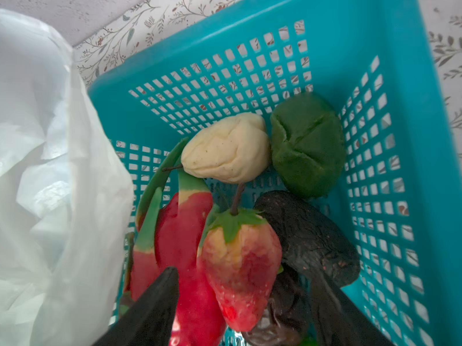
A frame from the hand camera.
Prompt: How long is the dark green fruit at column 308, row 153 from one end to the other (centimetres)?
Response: ~7.9 cm

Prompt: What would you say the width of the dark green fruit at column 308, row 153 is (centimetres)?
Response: ~5.4 cm

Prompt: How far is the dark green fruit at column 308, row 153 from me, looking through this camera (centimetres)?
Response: ~14.1 cm

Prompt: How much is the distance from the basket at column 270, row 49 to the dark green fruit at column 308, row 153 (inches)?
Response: ~3.0 in

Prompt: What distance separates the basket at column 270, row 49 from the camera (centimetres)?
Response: ~14.3 cm

